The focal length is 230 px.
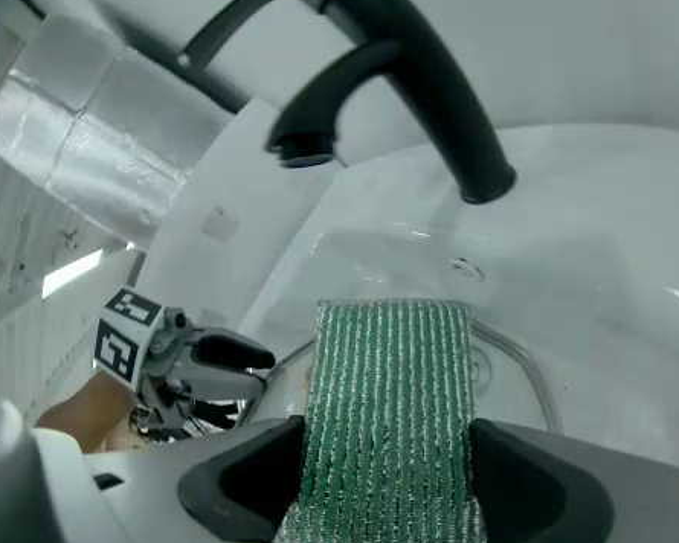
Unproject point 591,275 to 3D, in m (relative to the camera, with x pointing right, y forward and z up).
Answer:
(0.122, 0.073, 0.003)

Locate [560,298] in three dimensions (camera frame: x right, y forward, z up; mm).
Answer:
(125, 94, -11)

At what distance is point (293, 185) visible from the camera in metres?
0.48

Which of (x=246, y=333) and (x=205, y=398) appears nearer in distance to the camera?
(x=205, y=398)

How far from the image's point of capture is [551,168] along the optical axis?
10.8 cm

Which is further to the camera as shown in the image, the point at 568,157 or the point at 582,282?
the point at 568,157

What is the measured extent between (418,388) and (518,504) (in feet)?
0.17

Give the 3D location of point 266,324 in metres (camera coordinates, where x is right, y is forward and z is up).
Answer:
(-0.124, 0.378, -0.085)

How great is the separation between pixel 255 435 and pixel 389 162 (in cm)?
31.5

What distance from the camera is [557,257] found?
9.0cm

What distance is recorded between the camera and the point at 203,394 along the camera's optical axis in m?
0.21

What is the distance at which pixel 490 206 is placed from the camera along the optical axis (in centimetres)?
13.9

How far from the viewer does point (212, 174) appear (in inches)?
16.80

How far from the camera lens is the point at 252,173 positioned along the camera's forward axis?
449 millimetres

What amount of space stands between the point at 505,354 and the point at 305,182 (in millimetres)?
468

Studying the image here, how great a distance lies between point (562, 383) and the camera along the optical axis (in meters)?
0.12

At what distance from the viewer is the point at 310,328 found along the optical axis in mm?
388

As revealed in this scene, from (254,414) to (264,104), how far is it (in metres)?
0.54

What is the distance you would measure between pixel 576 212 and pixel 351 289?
0.32 metres

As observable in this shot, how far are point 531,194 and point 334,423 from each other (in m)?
0.17

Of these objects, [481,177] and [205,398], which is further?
[205,398]

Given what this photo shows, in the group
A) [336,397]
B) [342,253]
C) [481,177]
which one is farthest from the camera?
[342,253]

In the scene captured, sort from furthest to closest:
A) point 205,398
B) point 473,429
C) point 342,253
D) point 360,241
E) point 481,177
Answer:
point 342,253, point 360,241, point 205,398, point 481,177, point 473,429
